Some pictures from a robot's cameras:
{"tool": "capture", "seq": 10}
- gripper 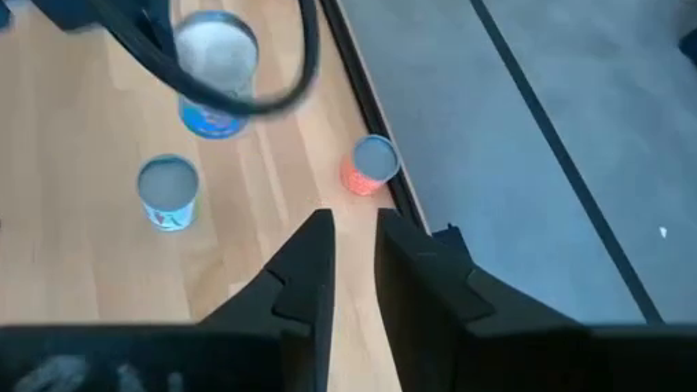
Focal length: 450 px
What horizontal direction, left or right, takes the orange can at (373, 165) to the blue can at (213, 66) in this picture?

Left

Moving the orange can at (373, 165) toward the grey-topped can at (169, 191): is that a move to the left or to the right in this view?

Left

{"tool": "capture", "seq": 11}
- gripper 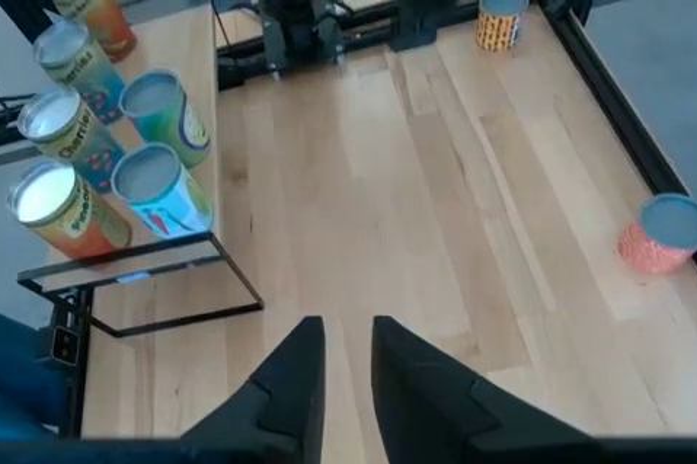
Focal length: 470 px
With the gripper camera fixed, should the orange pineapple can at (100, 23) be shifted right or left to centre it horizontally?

Right

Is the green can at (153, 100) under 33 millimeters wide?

No

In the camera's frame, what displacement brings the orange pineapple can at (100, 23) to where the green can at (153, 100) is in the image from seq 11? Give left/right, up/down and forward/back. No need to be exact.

105 millimeters to the right, then 142 millimeters down, then 127 millimeters back

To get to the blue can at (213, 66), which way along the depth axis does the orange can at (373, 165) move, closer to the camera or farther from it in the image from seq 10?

Closer

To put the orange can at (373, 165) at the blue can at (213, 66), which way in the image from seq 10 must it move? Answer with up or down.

Up

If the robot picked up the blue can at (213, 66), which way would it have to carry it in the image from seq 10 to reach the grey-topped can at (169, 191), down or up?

Down

